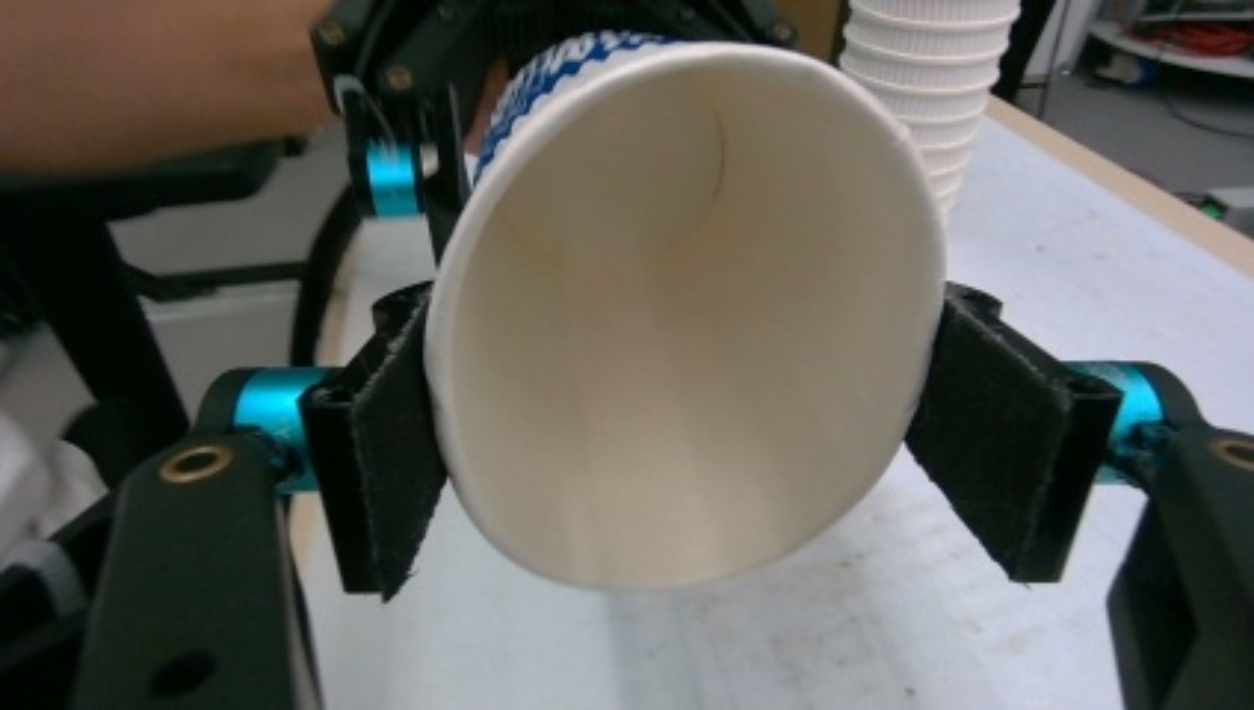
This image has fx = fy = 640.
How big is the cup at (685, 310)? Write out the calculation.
Real span: about 8.6 cm
Opposite edges: (630, 586), (738, 46)
Apparent span = sqrt((738 - 630)^2 + (586 - 46)^2) = 551 px
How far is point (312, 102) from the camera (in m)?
0.29
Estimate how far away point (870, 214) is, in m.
0.10
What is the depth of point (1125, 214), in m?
0.41
